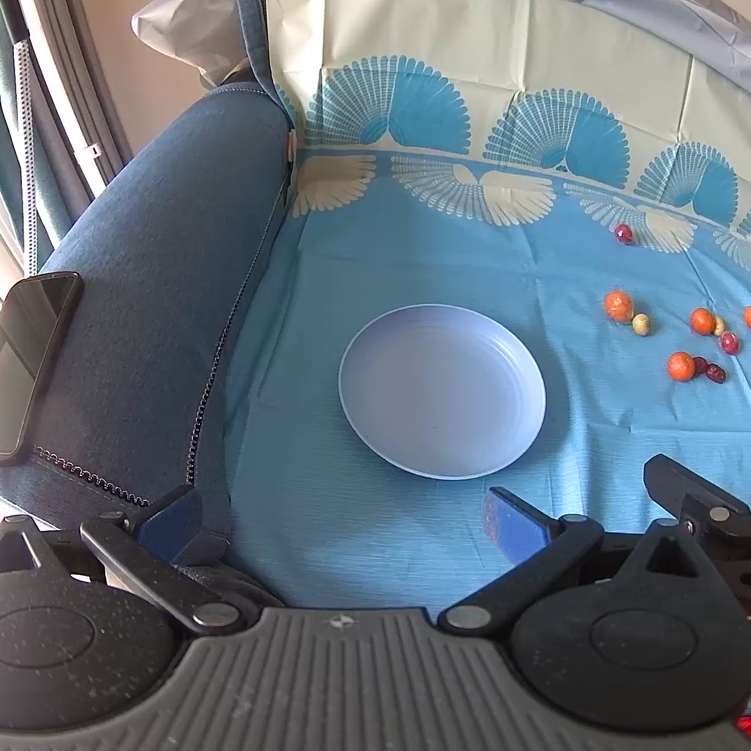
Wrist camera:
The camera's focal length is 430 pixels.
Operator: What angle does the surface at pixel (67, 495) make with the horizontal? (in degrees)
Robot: 40 deg.
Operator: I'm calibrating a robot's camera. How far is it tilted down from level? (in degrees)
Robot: 55 deg.
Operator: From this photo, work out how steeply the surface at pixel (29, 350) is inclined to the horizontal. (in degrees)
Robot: 9 deg.
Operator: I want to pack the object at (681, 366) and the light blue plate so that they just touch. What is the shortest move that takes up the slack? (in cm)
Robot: 19 centimeters.
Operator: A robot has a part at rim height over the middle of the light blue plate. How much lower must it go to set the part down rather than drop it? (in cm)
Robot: 2 centimeters.
